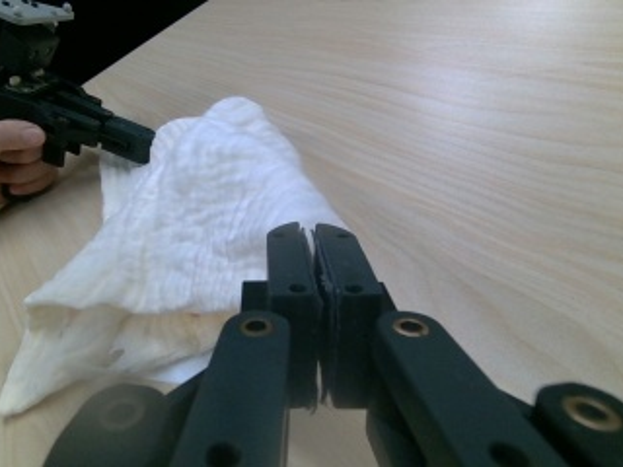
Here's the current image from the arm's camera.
### Which of pixel (400, 351) and pixel (174, 49) is at the greater distance from the camera?
pixel (174, 49)

### Which of pixel (429, 446) and pixel (592, 234) is at the greater distance from the camera?
pixel (592, 234)

### Which of pixel (156, 86) and pixel (34, 347) is at the greater distance from the camera?
pixel (156, 86)

### More than 0.31 m between the camera and pixel (485, 144)?
no

